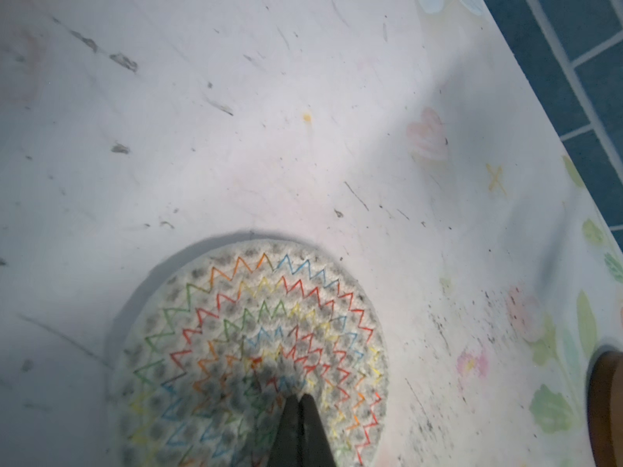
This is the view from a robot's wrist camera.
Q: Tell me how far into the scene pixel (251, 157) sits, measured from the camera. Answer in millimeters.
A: Estimated at 114 mm.
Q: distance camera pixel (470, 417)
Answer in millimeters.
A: Somewhere near 142 mm.
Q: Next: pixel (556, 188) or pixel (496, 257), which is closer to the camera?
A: Pixel (496, 257), I think.
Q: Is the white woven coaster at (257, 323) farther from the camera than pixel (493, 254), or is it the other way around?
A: Looks like pixel (493, 254).
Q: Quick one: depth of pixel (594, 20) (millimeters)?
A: Around 263 mm.
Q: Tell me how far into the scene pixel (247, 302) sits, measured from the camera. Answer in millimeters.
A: Around 94 mm.
